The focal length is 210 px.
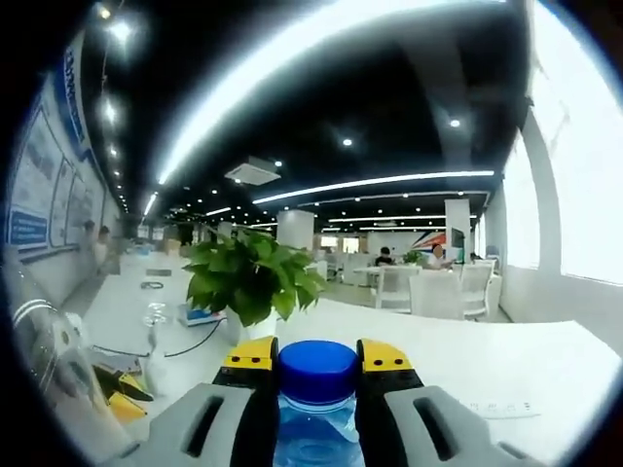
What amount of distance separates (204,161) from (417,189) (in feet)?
14.826

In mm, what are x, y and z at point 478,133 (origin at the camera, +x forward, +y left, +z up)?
(2022, -2299, 1542)

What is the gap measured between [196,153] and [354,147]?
2.868 meters

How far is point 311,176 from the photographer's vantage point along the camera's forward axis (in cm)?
405.9

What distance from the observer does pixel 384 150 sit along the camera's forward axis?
117.84 inches

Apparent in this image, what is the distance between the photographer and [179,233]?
4629 mm

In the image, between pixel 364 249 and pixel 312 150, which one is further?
pixel 364 249

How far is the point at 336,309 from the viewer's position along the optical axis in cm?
96.1

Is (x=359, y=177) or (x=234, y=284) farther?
(x=359, y=177)

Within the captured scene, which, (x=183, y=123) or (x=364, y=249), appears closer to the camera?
(x=183, y=123)

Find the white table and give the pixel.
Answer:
(506, 360)

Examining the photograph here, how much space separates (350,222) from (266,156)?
270.3cm

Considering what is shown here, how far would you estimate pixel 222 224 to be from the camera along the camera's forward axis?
5.338 meters

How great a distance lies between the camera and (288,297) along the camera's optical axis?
0.418 m

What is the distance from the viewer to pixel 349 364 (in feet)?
0.266

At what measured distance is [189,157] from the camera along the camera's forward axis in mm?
3185

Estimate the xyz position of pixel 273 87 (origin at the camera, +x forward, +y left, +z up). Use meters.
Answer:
(1.903, 0.550, 1.811)

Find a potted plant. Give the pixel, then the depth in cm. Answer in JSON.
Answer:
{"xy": [251, 282], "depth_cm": 43.3}

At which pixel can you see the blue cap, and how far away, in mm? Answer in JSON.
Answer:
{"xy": [317, 358], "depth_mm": 85}

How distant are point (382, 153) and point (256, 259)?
10.613ft
